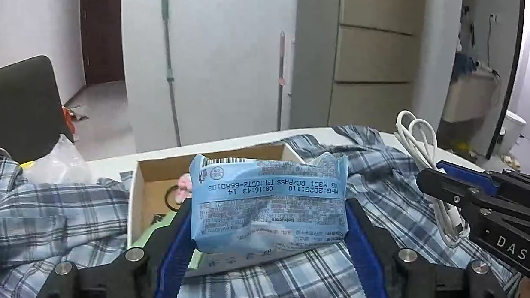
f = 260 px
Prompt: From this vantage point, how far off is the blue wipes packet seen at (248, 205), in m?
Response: 0.106 m

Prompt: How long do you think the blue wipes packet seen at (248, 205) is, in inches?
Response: 2.5 in

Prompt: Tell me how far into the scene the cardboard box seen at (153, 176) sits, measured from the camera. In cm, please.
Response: 36.9 cm

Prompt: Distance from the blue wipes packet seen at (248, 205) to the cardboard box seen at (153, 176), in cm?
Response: 31.5 cm

